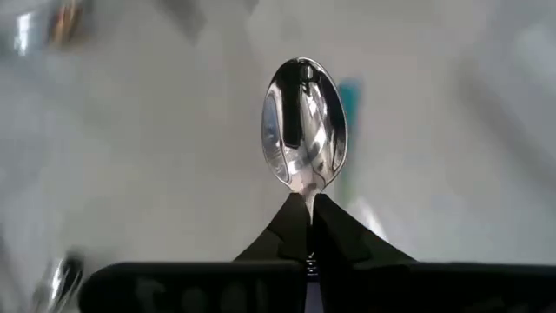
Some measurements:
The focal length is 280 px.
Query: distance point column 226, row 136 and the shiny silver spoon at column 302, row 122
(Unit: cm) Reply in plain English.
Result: The distance is about 12.9 centimetres.
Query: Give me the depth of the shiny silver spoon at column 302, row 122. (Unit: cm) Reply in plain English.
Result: 11.6 centimetres, roughly.
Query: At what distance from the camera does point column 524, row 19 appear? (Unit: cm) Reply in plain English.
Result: It's about 24.1 centimetres away.
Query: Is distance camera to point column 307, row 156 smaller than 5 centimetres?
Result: no
